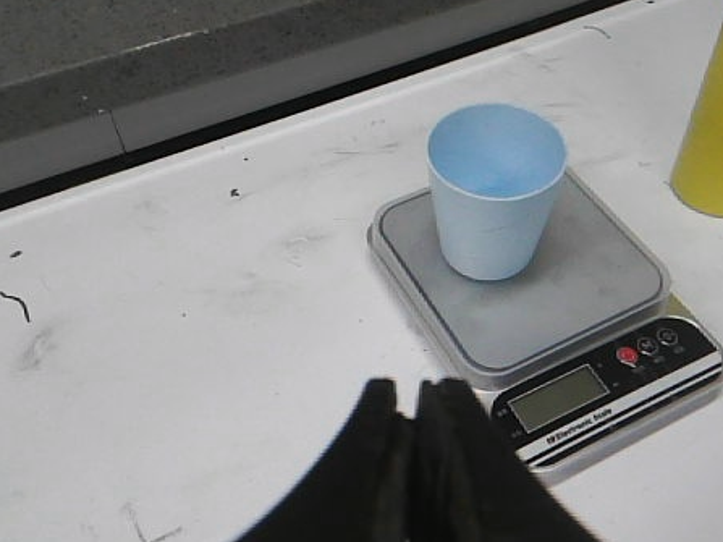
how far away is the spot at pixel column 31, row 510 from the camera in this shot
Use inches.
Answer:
around 17.0 inches
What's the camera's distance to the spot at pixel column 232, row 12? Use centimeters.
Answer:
around 55.0 centimeters
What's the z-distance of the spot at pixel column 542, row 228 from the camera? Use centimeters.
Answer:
around 43.9 centimeters
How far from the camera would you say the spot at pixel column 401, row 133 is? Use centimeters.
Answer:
around 60.6 centimeters
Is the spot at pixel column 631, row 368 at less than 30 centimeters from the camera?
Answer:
no
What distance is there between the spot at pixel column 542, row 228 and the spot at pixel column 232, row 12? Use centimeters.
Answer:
around 26.8 centimeters
